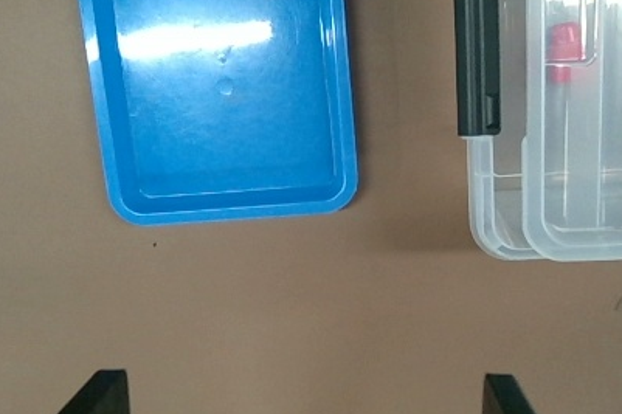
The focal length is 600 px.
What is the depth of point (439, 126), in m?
0.635
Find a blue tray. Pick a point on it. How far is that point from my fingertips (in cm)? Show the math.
Where the fingertips would meet: at (305, 409), depth ≈ 16.4 cm
Blue tray: at (211, 3), depth ≈ 61.8 cm
Forward = object depth − fingertip depth = 61.8 − 16.4 = 45.4 cm
Right of the fingertips ≈ -12.5 cm
Down from the fingertips ≈ -24.6 cm
Straight-line distance = √(forward² + right² + down²) = √(45.4² + (-12.5)² + (-24.6)²) = 53.1 cm
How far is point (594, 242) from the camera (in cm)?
46.4
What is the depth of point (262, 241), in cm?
66.4
